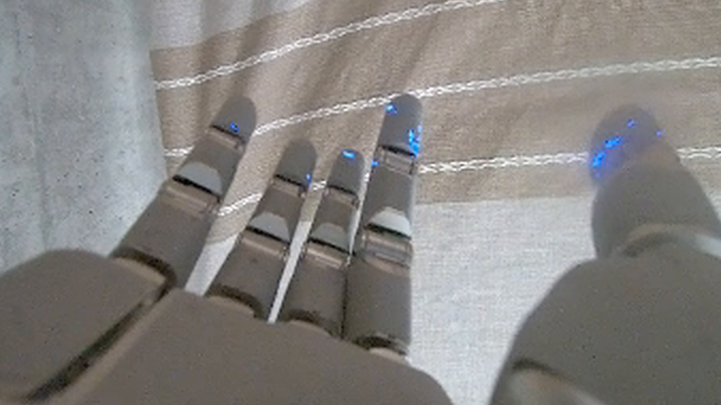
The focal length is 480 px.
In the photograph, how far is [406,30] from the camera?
2.287ft

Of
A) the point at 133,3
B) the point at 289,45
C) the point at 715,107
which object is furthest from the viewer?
the point at 133,3

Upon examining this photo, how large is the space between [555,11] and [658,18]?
0.401 ft

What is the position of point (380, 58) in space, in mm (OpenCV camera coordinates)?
(29, -198, 714)

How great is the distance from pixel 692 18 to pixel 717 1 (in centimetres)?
3.0

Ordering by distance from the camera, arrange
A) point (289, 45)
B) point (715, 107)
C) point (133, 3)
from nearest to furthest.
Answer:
point (715, 107), point (289, 45), point (133, 3)

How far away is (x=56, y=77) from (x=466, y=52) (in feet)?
1.977

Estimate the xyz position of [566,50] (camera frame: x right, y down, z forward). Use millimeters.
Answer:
(276, -189, 651)

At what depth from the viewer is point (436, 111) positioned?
71.0 centimetres

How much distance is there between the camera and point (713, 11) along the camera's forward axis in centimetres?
60.2

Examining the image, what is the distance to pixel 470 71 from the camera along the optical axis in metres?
0.687

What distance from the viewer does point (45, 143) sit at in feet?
2.268

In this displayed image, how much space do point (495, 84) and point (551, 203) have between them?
0.580ft

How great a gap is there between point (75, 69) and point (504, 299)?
29.26 inches

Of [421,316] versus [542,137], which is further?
[421,316]

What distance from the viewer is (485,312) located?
2.456ft

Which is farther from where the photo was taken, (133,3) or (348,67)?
(133,3)

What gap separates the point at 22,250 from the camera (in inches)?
26.16

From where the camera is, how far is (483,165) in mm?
707

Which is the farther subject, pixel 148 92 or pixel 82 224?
pixel 148 92

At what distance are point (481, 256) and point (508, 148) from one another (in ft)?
0.516

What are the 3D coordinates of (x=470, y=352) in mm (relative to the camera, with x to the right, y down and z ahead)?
(175, 223, 767)

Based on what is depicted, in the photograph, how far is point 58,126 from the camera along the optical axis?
0.711 metres
